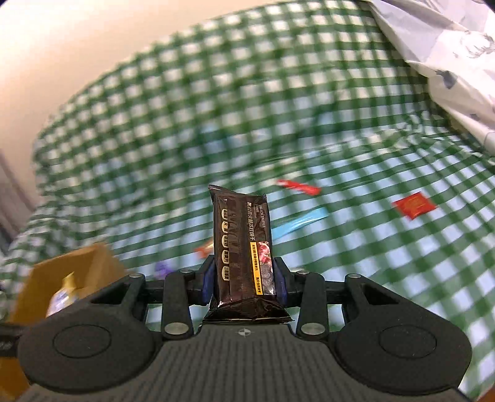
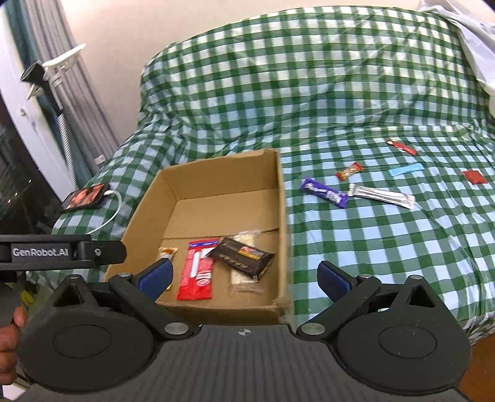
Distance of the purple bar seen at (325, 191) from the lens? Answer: 500 mm.
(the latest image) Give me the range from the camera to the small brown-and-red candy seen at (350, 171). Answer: 534 mm.
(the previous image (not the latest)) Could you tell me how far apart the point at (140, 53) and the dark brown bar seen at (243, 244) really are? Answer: 639 mm.
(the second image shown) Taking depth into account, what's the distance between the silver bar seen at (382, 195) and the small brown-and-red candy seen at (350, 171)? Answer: 112 mm.
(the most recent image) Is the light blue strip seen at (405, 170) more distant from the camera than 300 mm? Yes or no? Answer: Yes.
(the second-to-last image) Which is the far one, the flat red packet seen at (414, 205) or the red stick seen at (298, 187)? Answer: The red stick.
